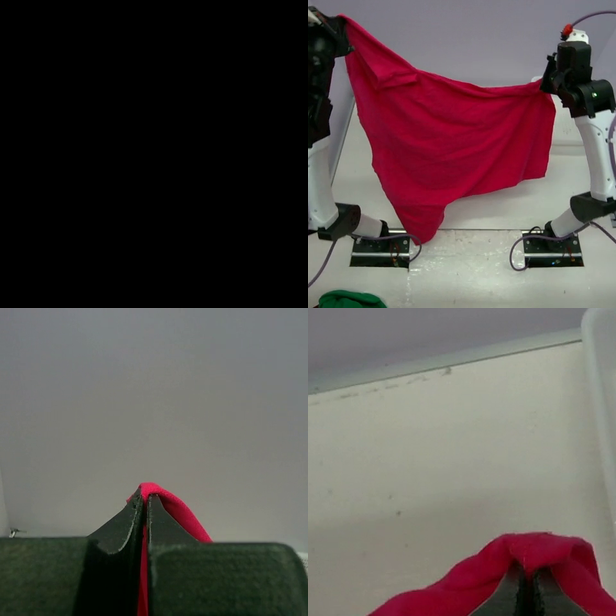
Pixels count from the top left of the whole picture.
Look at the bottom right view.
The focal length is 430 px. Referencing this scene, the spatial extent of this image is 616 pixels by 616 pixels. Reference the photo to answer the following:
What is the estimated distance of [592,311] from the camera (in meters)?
0.51

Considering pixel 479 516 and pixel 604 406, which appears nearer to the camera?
pixel 604 406

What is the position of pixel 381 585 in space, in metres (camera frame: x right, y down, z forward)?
(-0.105, 0.163, 0.579)

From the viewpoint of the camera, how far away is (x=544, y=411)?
1.959ft

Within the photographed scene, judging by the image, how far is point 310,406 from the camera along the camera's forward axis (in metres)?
0.70

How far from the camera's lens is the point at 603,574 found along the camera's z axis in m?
0.50

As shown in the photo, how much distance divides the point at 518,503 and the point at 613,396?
19.4cm

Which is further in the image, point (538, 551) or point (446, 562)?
point (446, 562)

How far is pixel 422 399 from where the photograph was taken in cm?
65.5

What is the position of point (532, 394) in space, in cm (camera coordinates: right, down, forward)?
(10.0, -9.4, 61.0)

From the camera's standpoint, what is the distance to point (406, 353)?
0.67m

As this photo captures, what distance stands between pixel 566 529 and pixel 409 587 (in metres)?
0.22

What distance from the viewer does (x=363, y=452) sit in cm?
65.2

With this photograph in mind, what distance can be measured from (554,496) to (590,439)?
9.2 centimetres

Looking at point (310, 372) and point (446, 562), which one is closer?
point (446, 562)

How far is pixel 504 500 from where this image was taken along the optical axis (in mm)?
571

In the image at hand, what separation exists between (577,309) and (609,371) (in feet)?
0.32
